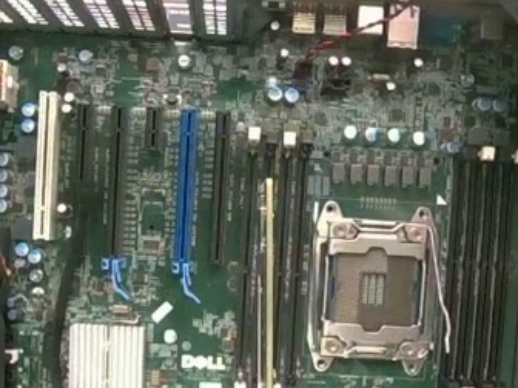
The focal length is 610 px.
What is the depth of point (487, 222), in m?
0.367
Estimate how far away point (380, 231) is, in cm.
36.4
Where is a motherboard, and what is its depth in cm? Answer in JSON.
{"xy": [302, 225], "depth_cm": 36.6}
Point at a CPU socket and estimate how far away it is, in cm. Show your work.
Position in the image: (370, 294)
Opposite edges: (368, 358), (375, 220)
Apparent size = √((375 - 368)² + (358 - 220)²) = 138 px
True size ≈ 8.4 cm
Depth = focal length × true size / apparent size = 610 × 8.4 / 138 = 37.1 cm
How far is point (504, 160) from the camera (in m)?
0.356
